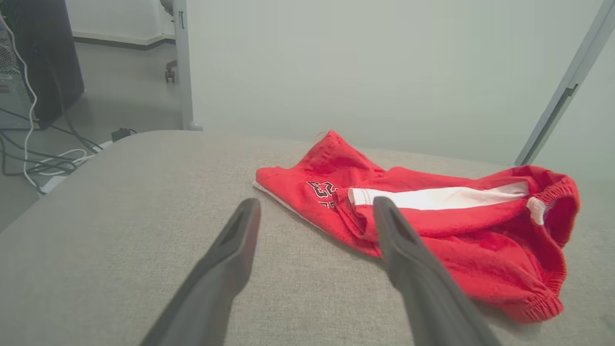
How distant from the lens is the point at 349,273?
24.1 centimetres

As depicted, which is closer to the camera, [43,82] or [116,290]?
[116,290]

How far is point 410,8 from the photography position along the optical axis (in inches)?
25.17

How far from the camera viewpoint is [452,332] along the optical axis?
0.06 m

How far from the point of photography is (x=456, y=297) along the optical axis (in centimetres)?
6.2

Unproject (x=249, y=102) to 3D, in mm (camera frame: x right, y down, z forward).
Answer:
(-150, -181, 752)

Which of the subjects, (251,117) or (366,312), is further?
(251,117)

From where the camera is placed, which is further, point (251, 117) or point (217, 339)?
point (251, 117)

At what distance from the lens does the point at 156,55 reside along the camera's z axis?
2431 mm

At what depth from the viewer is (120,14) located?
238.1 cm

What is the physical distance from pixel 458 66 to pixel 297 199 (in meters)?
0.64

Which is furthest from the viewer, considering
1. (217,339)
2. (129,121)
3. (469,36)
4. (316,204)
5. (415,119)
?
(129,121)

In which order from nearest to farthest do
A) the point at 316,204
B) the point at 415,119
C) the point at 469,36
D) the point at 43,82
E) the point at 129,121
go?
the point at 316,204
the point at 469,36
the point at 415,119
the point at 43,82
the point at 129,121

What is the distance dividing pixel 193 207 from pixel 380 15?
597 millimetres

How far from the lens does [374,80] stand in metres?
0.72

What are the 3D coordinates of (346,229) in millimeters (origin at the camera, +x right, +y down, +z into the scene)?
(37, 54, 266)

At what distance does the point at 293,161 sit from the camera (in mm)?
400

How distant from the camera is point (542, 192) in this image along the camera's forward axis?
26.8 centimetres

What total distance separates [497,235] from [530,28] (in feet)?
2.15

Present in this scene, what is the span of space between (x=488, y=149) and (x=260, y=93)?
26.83 inches

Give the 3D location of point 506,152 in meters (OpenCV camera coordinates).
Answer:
(0.605, -0.064, 0.831)

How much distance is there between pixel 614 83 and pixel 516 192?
0.80 metres

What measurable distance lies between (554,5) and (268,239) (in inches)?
33.49
